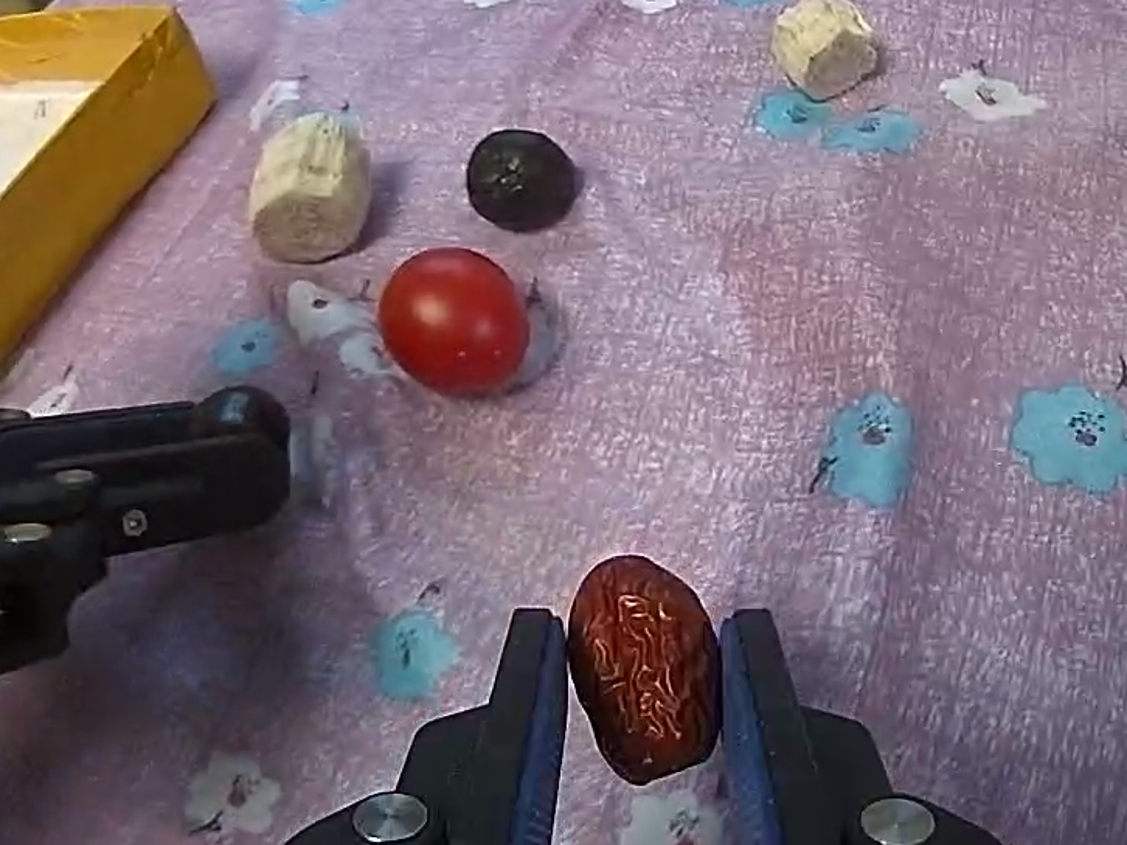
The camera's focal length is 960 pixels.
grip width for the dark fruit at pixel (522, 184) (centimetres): 2.6
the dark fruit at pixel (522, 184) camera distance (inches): 8.5
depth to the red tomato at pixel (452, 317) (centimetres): 18.4
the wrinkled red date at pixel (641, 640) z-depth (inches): 4.5
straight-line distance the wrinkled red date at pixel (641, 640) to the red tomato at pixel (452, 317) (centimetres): 9.1
